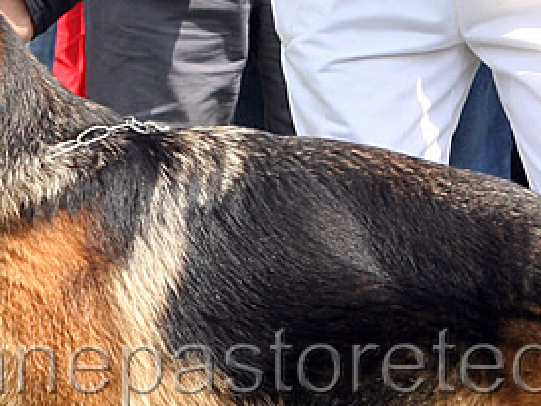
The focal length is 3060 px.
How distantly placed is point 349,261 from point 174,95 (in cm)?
336

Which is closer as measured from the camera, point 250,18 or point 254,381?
point 254,381

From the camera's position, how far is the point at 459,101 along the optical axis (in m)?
7.31

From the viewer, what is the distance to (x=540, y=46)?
22.2 ft

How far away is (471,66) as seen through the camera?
7246 millimetres

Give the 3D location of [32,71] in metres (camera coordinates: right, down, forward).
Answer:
(-0.51, -0.28, 6.54)

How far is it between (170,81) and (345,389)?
340cm

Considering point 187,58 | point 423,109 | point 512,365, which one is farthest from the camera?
point 187,58

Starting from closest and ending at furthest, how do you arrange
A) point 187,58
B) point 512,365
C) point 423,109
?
1. point 512,365
2. point 423,109
3. point 187,58

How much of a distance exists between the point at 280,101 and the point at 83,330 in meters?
4.10

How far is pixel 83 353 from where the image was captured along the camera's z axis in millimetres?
6175

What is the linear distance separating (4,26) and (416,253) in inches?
40.3

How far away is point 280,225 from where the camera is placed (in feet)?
20.9

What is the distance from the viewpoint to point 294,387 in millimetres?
6261

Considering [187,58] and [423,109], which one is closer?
[423,109]

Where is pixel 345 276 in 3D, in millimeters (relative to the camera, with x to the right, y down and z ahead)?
(151, 149, 6208)

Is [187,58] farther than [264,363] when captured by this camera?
Yes

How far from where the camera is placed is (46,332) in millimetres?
6154

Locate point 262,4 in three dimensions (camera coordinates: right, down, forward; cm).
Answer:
(-3, -63, 986)

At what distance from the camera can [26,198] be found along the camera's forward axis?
6295 mm

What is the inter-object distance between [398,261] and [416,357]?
0.66 feet

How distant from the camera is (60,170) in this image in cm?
639

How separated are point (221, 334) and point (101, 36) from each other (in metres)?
3.37
